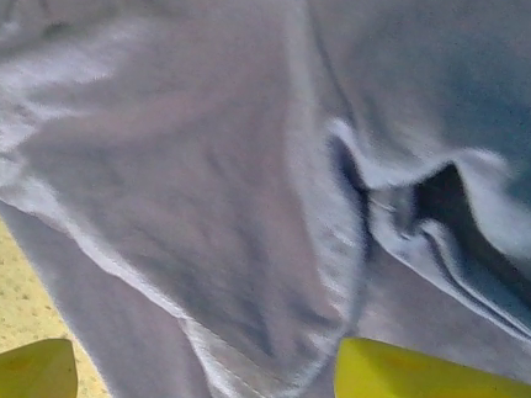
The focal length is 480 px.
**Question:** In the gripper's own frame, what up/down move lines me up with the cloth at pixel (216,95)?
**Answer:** 23mm up

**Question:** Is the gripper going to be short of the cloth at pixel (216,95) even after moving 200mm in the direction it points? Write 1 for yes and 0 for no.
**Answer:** 0

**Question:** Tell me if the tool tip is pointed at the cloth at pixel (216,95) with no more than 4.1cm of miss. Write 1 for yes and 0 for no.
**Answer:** 1

